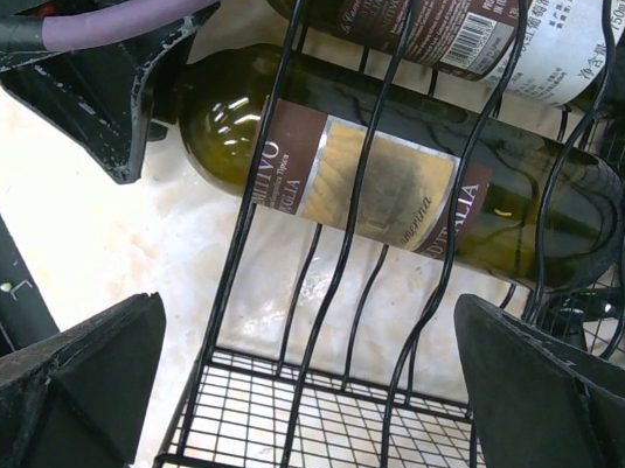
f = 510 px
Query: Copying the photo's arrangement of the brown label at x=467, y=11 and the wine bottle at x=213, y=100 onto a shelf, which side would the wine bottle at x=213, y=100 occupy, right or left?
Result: left
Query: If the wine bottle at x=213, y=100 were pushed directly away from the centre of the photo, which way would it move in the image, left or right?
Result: left
